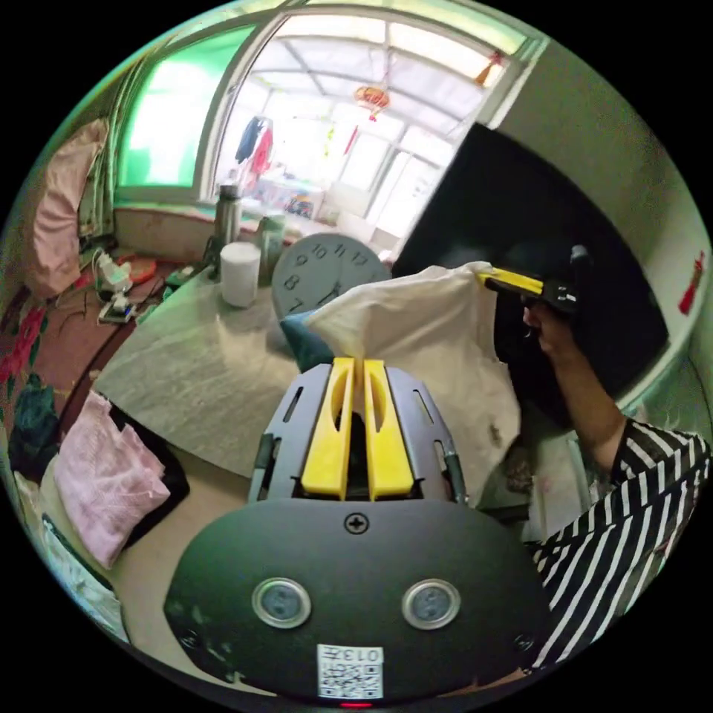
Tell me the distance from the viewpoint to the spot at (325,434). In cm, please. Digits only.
7.7
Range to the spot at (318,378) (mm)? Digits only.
104
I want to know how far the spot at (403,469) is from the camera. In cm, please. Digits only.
6.5
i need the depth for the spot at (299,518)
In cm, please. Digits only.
4.5
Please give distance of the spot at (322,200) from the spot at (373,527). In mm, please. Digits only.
2784
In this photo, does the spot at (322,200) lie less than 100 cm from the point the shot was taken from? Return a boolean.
False
